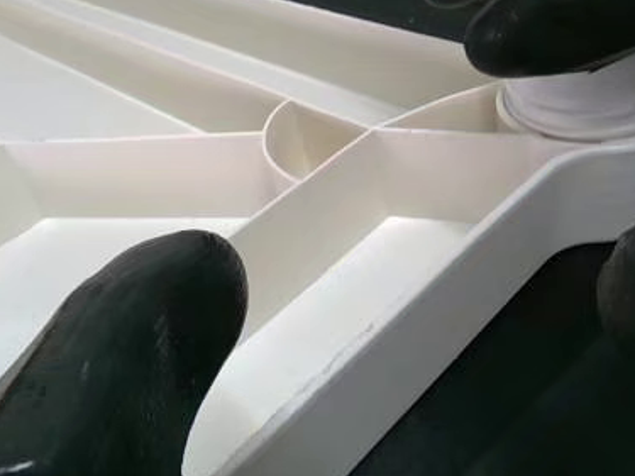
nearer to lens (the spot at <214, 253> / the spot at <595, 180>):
The spot at <214, 253>.
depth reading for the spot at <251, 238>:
17.9 centimeters.
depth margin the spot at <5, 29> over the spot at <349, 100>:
12.7 centimeters.
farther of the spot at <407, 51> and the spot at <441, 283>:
The spot at <407, 51>.
